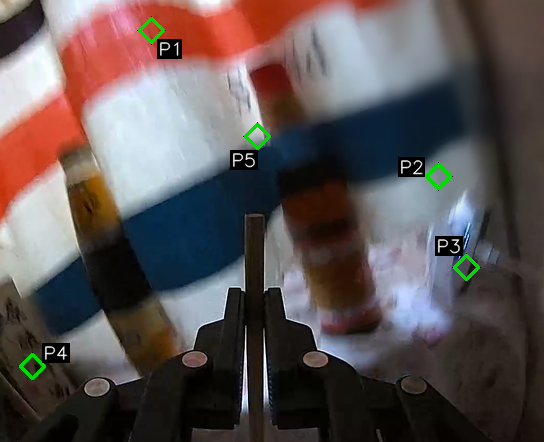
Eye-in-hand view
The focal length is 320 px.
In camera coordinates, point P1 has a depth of 183 mm.
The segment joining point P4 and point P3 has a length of 420 mm.
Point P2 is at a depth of 250 mm.
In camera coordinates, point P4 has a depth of 213 mm.
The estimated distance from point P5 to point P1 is 128 mm.
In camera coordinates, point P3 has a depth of 256 mm.
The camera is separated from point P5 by 269 mm.
